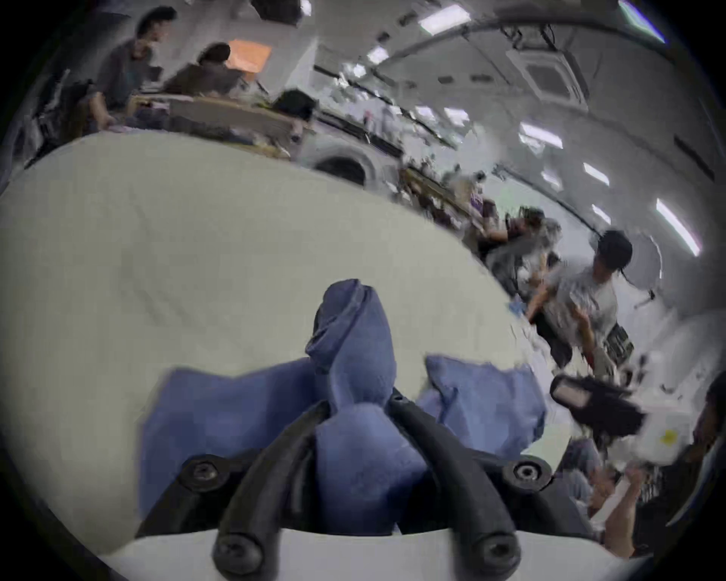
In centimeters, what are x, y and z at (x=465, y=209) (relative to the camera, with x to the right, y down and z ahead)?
(78.0, -62.3, 145.0)

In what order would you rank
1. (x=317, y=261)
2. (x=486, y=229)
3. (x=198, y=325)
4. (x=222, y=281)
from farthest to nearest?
1. (x=486, y=229)
2. (x=317, y=261)
3. (x=222, y=281)
4. (x=198, y=325)

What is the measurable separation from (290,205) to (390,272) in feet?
0.759

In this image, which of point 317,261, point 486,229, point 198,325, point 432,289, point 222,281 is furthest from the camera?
point 486,229

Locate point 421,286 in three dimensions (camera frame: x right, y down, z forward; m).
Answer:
(0.115, -0.009, 0.417)

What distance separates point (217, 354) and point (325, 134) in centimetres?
118.8

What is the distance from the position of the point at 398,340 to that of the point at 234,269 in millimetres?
210

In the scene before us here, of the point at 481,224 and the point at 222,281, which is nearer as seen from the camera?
the point at 222,281

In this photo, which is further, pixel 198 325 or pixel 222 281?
pixel 222 281

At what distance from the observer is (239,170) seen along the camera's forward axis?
1.314 ft

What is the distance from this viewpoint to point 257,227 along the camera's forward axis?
280mm

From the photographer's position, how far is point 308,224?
365 millimetres

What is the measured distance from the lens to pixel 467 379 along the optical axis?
265 millimetres

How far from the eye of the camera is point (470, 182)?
4.428 feet

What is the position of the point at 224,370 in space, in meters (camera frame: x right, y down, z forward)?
(-0.103, 0.059, 0.132)

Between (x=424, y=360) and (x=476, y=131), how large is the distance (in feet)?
24.218

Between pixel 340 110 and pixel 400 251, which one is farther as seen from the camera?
pixel 340 110

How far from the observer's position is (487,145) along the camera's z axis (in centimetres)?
479.3

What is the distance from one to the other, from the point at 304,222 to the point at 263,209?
0.249 feet

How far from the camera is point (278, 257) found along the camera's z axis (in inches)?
10.19

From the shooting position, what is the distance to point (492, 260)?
52.06 inches

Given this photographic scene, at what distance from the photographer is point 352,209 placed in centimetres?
55.5

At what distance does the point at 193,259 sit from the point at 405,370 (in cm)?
26.5
